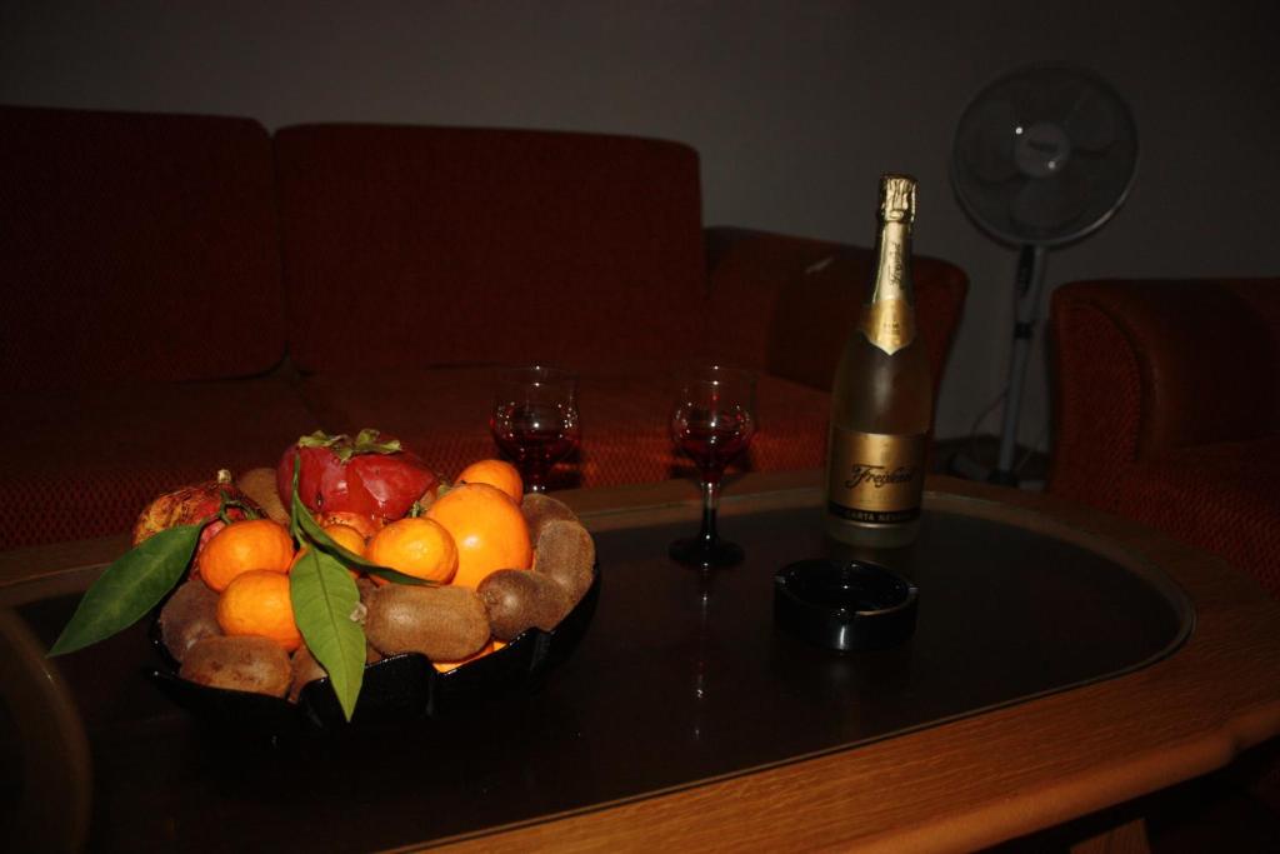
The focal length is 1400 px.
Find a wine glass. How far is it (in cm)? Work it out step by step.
Location: (710, 447)
Edges: (705, 568), (715, 365)
Apparent size = sqrt((715 - 705)^2 + (568 - 365)^2) = 203 px
True size ≈ 16.4 cm
Depth = focal length * true size / apparent size = 1400 * 16.4 / 203 = 113.1 cm
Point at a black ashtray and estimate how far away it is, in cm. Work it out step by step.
Location: (845, 603)
Edges: (774, 593), (914, 614)
Apparent size = sqrt((914 - 774)^2 + (614 - 593)^2) = 142 px
True size ≈ 10.2 cm
Depth = focal length * true size / apparent size = 1400 * 10.2 / 142 = 100.6 cm
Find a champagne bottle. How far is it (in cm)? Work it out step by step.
Location: (883, 396)
Edges: (869, 545), (900, 176)
Apparent size = sqrt((900 - 869)^2 + (545 - 176)^2) = 370 px
True size ≈ 31.8 cm
Depth = focal length * true size / apparent size = 1400 * 31.8 / 370 = 120.3 cm
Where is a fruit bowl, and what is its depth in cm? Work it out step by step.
Location: (384, 682)
Edges: (173, 700), (580, 639)
Apparent size = sqrt((580 - 173)^2 + (700 - 639)^2) = 412 px
True size ≈ 24.0 cm
Depth = focal length * true size / apparent size = 1400 * 24.0 / 412 = 81.6 cm
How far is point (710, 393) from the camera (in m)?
1.13
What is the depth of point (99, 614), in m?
0.83
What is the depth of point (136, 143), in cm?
185.1
